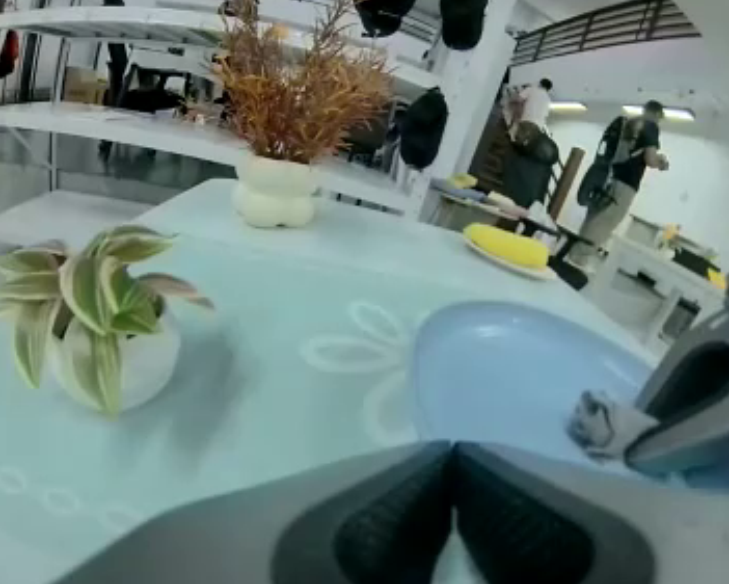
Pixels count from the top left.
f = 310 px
Nearer to camera: the surface at (408, 231), or the plate located at (503, 362)? -> The plate located at (503, 362), by the look of it.
How far away from the viewer does the cloth located at (590, 422) sit? Roughly is fine. -> The depth is 5 in.
More than 10 in between the camera and the surface at (221, 470)? -> no
I want to know how far the surface at (530, 422) is from the camera. Roughly is fine. -> About 7 in from the camera.
whats closer to the camera the surface at (287, 352) or the surface at (418, 200) -> Closer: the surface at (287, 352)
What's the depth of the surface at (260, 350) in this frame? Roughly is fine. -> The depth is 8 in.
camera to the surface at (210, 298) distance pls
Roughly is fine. -> 9 in, roughly.
How far off is the plate located at (503, 362) from the surface at (408, 231)? Roughly is fine. -> approx 13 in
